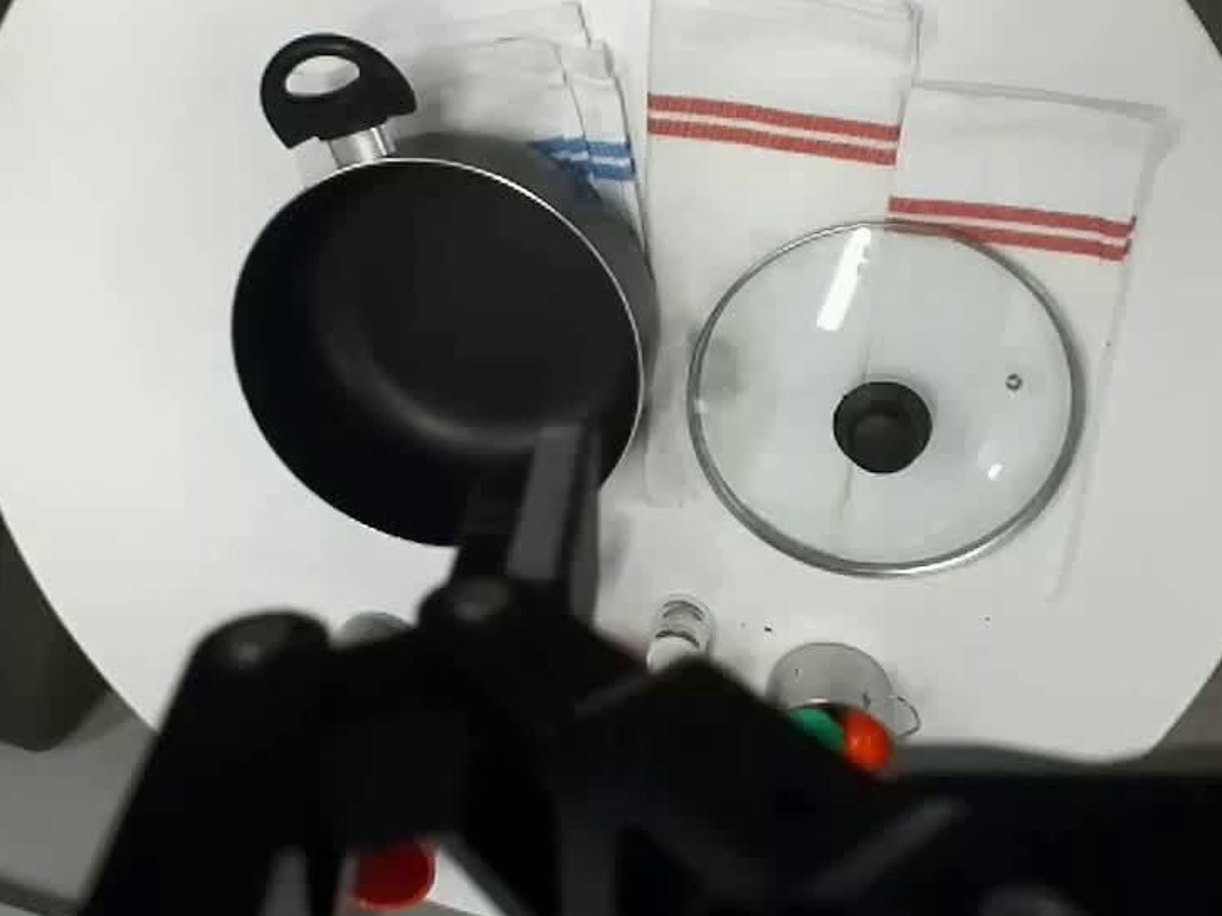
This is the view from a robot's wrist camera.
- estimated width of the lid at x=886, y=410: 25 cm
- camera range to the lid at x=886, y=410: 75 cm
